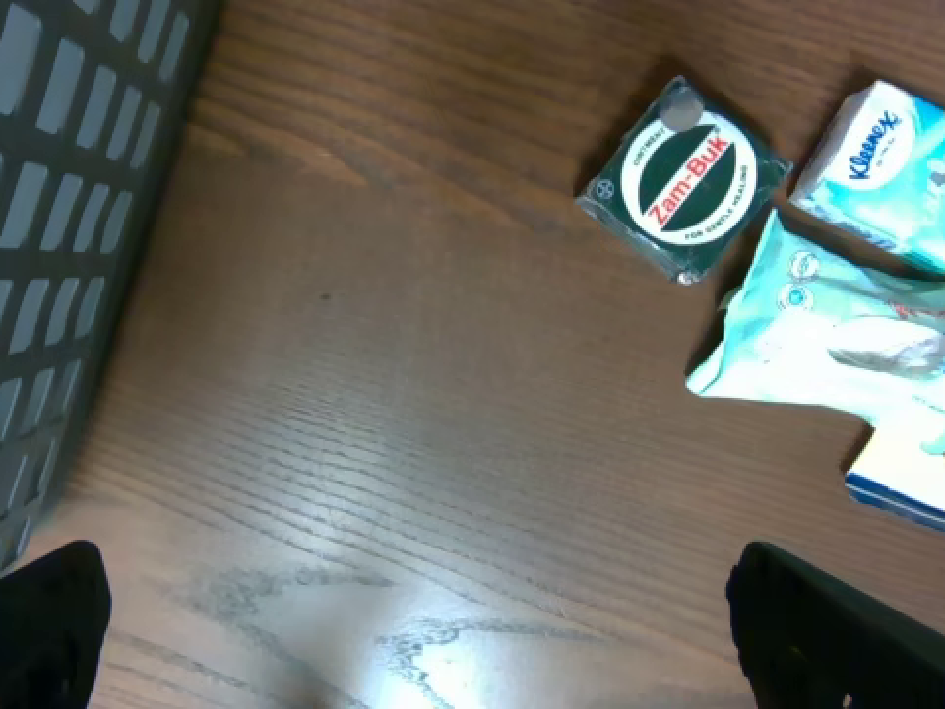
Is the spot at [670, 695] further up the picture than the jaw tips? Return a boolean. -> False
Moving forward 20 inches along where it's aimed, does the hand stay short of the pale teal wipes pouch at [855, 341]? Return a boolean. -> False
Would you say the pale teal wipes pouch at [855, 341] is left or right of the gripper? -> Right
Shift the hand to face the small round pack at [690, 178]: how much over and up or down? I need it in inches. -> 4.6 inches right, 0.8 inches up
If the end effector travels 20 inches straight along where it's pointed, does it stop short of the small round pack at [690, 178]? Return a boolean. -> False
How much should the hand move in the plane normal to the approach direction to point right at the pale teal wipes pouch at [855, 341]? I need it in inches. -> 7.1 inches right, 1.4 inches down
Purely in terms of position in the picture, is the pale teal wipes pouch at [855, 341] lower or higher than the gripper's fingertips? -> Higher
